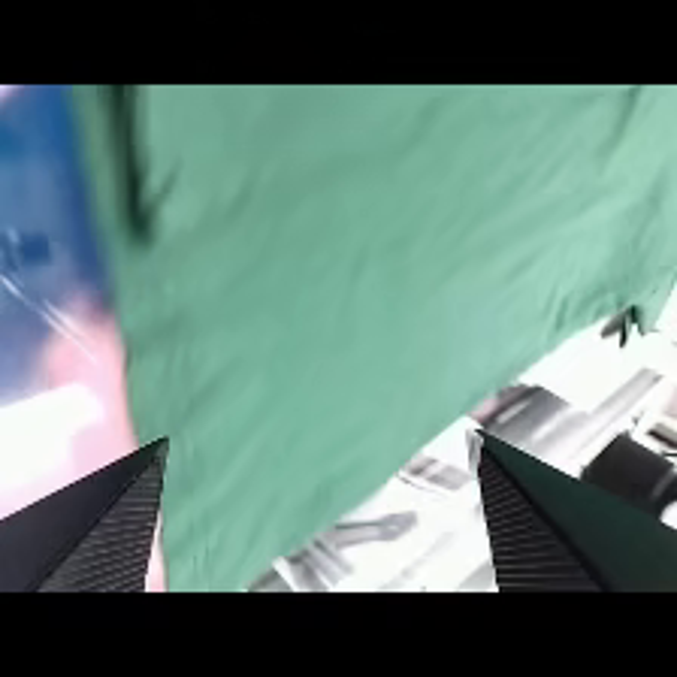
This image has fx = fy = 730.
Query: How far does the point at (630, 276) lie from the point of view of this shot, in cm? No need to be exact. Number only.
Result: 58
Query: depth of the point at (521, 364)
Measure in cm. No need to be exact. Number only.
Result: 50
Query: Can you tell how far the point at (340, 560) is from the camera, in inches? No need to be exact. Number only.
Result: 18
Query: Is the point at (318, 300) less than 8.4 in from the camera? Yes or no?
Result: No
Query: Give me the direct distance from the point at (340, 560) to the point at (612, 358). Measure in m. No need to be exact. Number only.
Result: 0.40
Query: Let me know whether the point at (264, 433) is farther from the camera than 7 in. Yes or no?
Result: Yes
